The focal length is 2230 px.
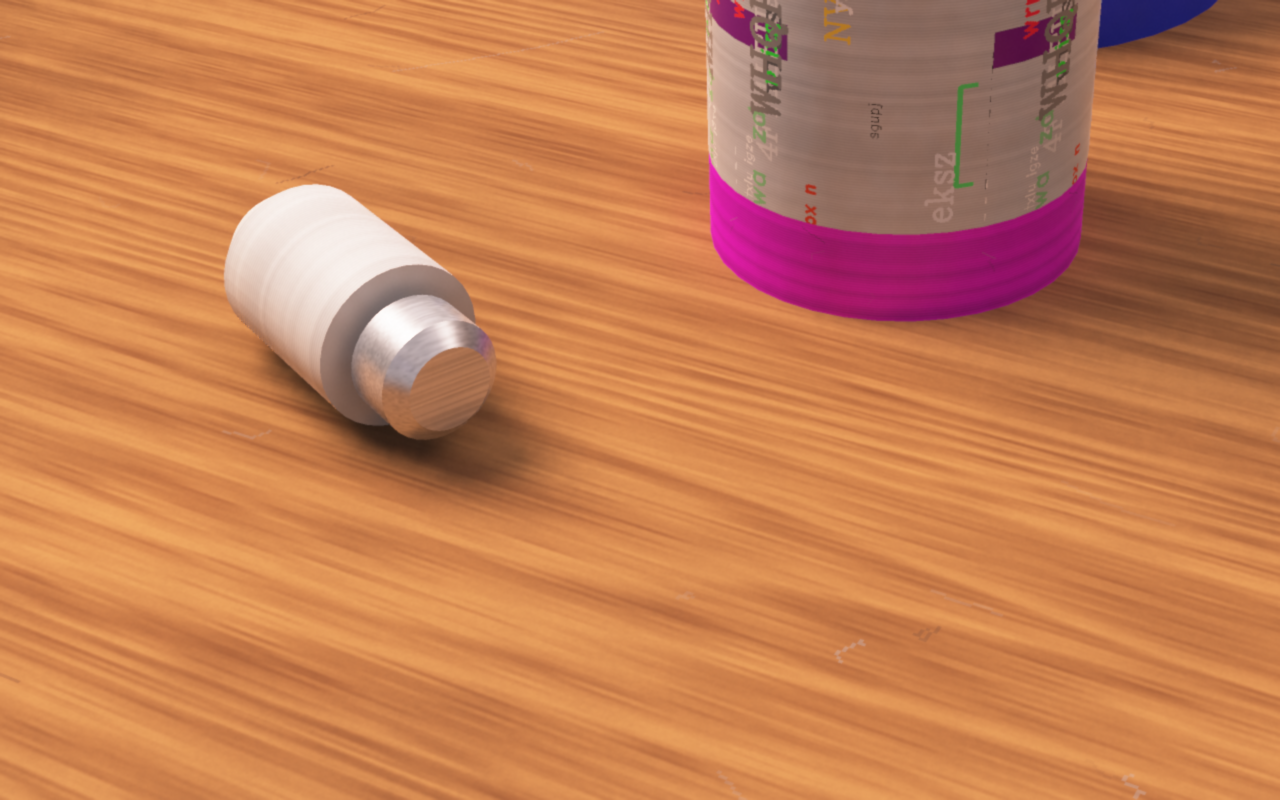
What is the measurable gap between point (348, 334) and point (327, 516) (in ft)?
0.083

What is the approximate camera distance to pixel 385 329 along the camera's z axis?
0.985 ft

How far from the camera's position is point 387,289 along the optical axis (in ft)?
1.002

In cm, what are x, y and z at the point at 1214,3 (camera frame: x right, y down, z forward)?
(11.1, -7.7, 43.0)

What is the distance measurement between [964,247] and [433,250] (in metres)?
0.087

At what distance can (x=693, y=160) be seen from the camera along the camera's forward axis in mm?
382

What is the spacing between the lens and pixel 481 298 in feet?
1.134

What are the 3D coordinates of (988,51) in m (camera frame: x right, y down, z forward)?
(0.049, -0.049, 0.313)

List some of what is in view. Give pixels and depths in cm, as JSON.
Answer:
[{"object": "plug", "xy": [359, 312], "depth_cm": 30.4}]

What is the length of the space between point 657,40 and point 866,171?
0.368 feet

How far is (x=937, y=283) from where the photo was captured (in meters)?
0.332

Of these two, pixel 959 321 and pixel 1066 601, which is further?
pixel 959 321

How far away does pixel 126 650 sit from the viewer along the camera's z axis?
0.276 m

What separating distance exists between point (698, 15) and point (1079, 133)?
119 millimetres

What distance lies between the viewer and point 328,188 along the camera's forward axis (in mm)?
327

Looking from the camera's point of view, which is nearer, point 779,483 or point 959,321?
point 779,483

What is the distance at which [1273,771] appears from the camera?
25.1cm
